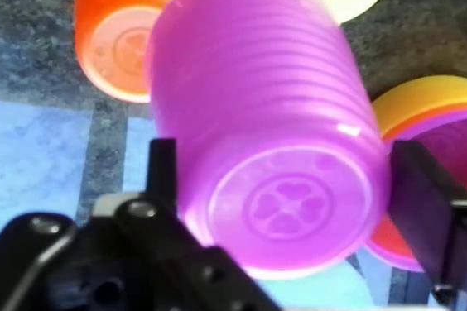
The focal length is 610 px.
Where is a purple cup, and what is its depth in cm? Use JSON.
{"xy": [259, 98], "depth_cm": 15.2}
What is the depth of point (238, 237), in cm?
15.9
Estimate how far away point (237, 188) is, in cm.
15.1
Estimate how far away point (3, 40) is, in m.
0.355
